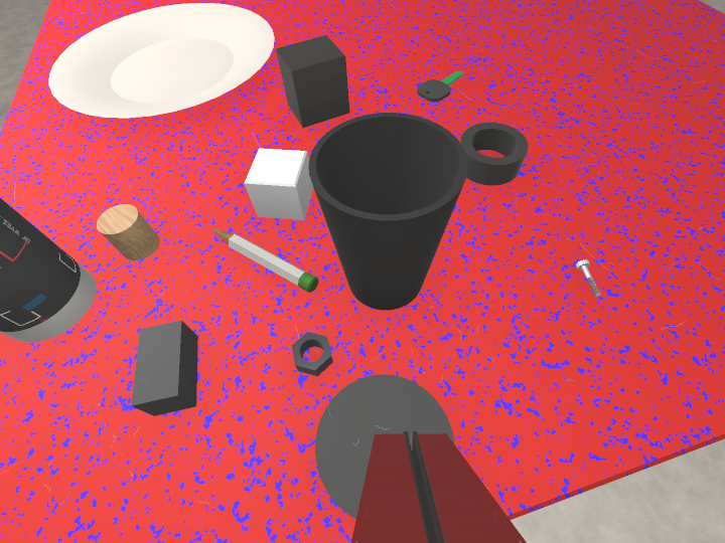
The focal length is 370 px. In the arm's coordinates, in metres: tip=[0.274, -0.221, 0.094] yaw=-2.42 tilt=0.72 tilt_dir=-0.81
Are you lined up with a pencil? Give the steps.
Pencil: pixel (270, 260)
Where the gripper would land, going straight down: (397, 479)
Error right in the image ≈ -0.071 m
Error up in the image ≈ 0.119 m
Image right, in the arm's axes = (cos(yaw), sin(yaw)) = (cos(-2.42), sin(-2.42)) = (-0.751, -0.661)
Image up, in the arm's axes = (-sin(yaw), cos(yaw)) = (0.661, -0.751)
Move = error right × image right + error up × image up = -0.071 × (-0.751, -0.661) + 0.119 × (0.661, -0.751) = (0.132, -0.042) m
Target = tip + move = (0.274, -0.221) + (0.132, -0.042) = (0.406, -0.263) m
Distance to move = √(0.132² + (-0.042)²) = 0.139 m
Lined up (within 0.02 m)? 0.139 ≥ 0.02, so no
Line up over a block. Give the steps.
Block: pixel (166, 369)
Where the gripper would land, going straight down: (397, 479)
Error right in the image ≈ -0.109 m
Error up in the image ≈ 0.048 m
Image right, in the arm's axes = (cos(yaw), sin(yaw)) = (cos(-2.42), sin(-2.42)) = (-0.751, -0.661)
Image up, in the arm's axes = (-sin(yaw), cos(yaw)) = (0.661, -0.751)
Move = error right × image right + error up × image up = -0.109 × (-0.751, -0.661) + 0.048 × (0.661, -0.751) = (0.114, 0.036) m
Target = tip + move = (0.274, -0.221) + (0.114, 0.036) = (0.388, -0.185) m
Distance to move = √(0.114² + 0.036²) = 0.120 m
Lined up already (within 0.02 m)? 0.120 ≥ 0.02, so no
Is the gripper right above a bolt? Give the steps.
Bolt: pixel (584, 266)
Where the gripper would land, going straight down: (397, 479)
Error right in the image ≈ 0.119 m
Error up in the image ≈ 0.112 m
Image right, in the arm's axes = (cos(yaw), sin(yaw)) = (cos(-2.42), sin(-2.42)) = (-0.751, -0.661)
Image up, in the arm's axes = (-sin(yaw), cos(yaw)) = (0.661, -0.751)
Move = error right × image right + error up × image up = 0.119 × (-0.751, -0.661) + 0.112 × (0.661, -0.751) = (-0.015, -0.163) m
Target = tip + move = (0.274, -0.221) + (-0.015, -0.163) = (0.259, -0.384) m
Distance to move = √((-0.015)² + (-0.163)²) = 0.164 m
Lined up (within 0.02 m)? 0.164 ≥ 0.02, so no
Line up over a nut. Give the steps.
Nut: pixel (307, 344)
Where the gripper would land, going straight down: (397, 479)
Error right in the image ≈ -0.044 m
Error up in the image ≈ 0.067 m
Image right, in the arm's axes = (cos(yaw), sin(yaw)) = (cos(-2.42), sin(-2.42)) = (-0.751, -0.661)
Image up, in the arm's axes = (-sin(yaw), cos(yaw)) = (0.661, -0.751)
Move = error right × image right + error up × image up = -0.044 × (-0.751, -0.661) + 0.067 × (0.661, -0.751) = (0.077, -0.021) m
Target = tip + move = (0.274, -0.221) + (0.077, -0.021) = (0.351, -0.242) m
Distance to move = √(0.077² + (-0.021)²) = 0.080 m
Lined up already (within 0.02 m)? 0.080 ≥ 0.02, so no
